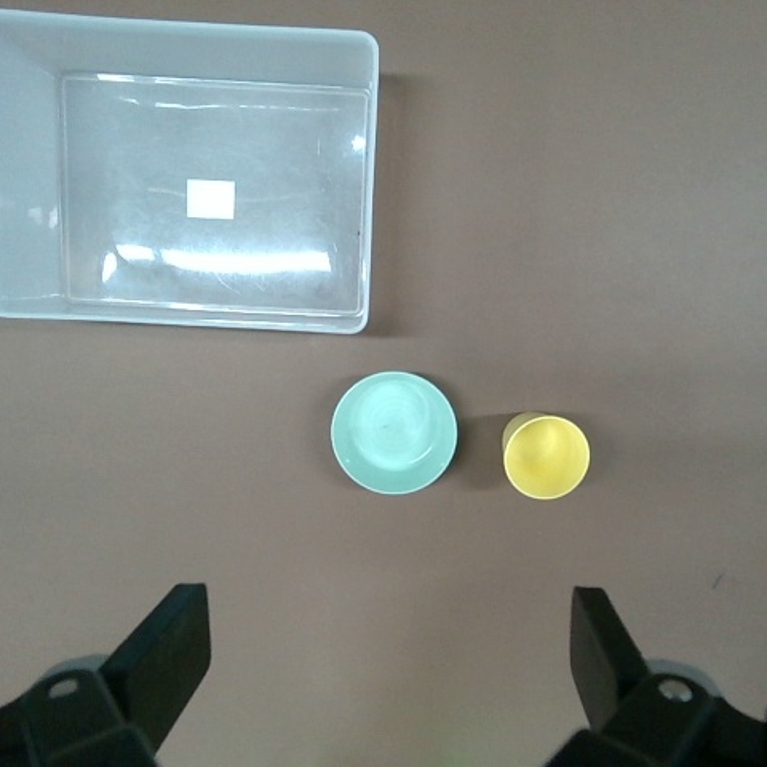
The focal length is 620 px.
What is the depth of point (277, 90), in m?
0.59
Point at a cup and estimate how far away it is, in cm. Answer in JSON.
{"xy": [547, 457], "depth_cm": 60.2}
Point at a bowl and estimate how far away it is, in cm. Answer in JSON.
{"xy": [393, 433], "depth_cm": 63.5}
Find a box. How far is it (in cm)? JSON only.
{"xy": [15, 192], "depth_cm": 54.0}
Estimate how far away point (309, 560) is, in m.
0.65
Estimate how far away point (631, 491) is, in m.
0.65
